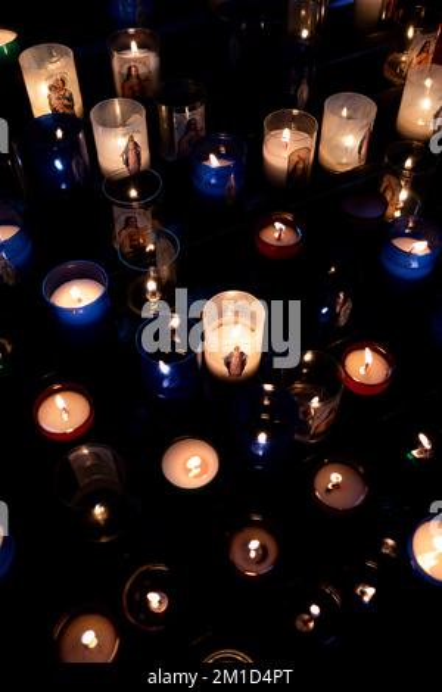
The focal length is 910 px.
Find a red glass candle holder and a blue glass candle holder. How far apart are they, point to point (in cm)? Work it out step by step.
Red glass candle holder: pixel (64, 412), depth ≈ 85.9 cm
Blue glass candle holder: pixel (168, 362), depth ≈ 82.1 cm
Difference in the image plane ≈ 11.1 cm
Depth difference = 85.9 - 82.1 = 3.8 cm
Distance = √(difference in the image plane² + depth difference²) = √(11.1² + 3.8²) = 11.7 cm
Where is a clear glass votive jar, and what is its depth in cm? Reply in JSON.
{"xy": [316, 395], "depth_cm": 89.4}
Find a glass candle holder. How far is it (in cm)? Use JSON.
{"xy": [93, 491], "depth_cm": 85.6}
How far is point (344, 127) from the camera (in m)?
0.970
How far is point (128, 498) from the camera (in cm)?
81.6
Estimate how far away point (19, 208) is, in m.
0.932
